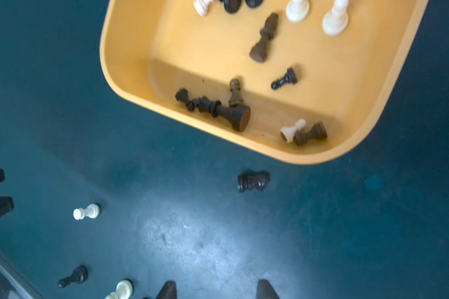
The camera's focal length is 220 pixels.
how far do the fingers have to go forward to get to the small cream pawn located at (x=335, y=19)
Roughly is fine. I'd say 17 centimeters.
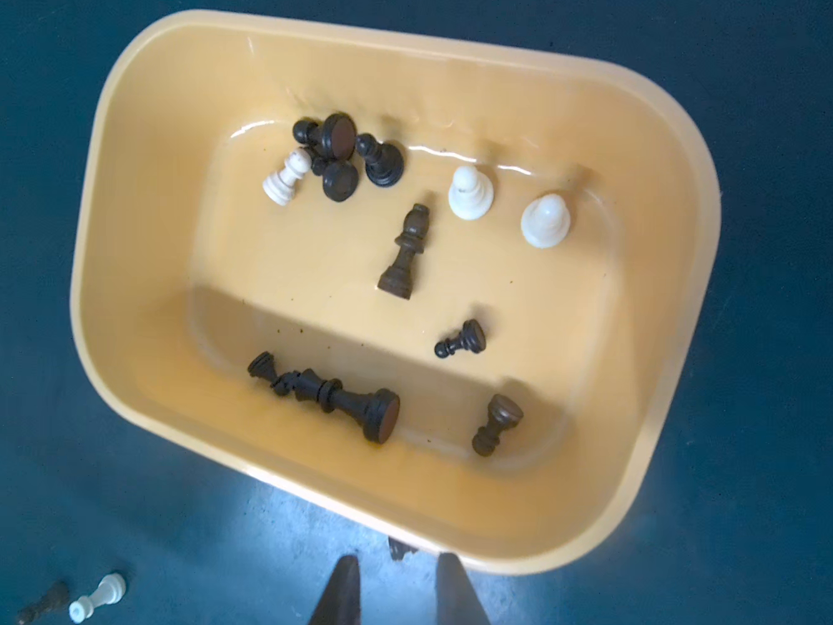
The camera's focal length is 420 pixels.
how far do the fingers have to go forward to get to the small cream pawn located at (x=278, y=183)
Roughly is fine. I'd say 17 centimeters.
